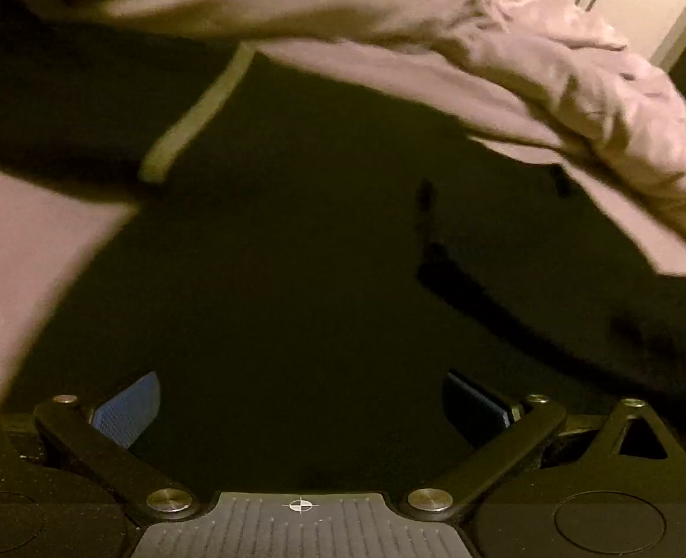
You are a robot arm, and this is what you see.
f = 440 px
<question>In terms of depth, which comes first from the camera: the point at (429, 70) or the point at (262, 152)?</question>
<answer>point at (262, 152)</answer>
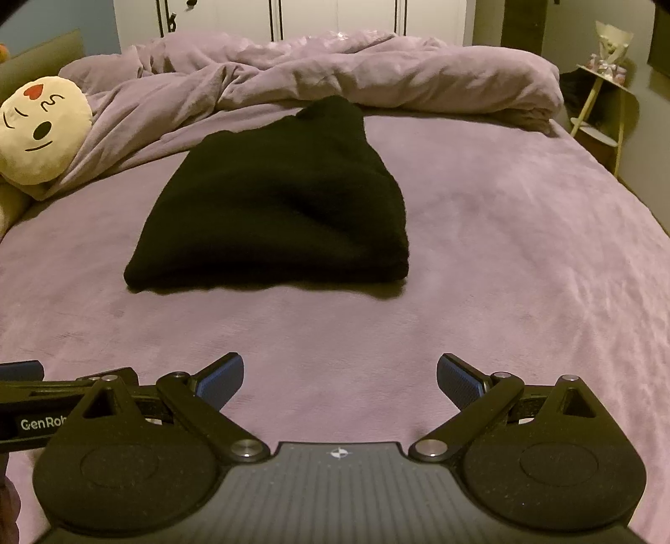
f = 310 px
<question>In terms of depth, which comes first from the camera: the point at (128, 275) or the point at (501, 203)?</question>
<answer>point at (128, 275)</answer>
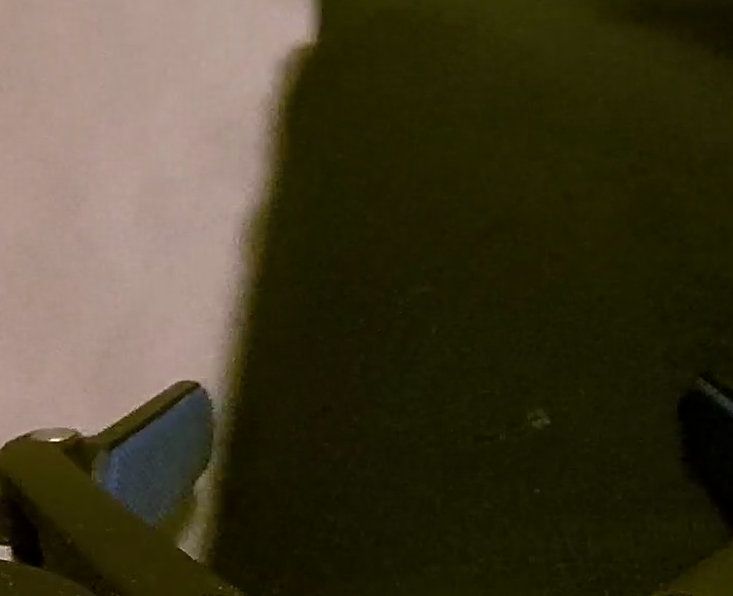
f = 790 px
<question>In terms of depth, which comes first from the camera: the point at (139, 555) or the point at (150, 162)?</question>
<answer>point at (139, 555)</answer>
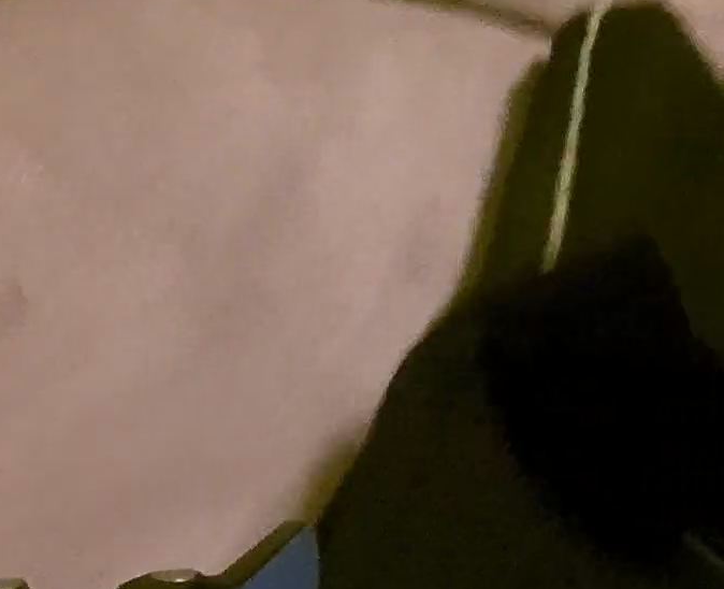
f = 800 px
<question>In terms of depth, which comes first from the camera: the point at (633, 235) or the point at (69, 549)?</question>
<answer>point at (69, 549)</answer>
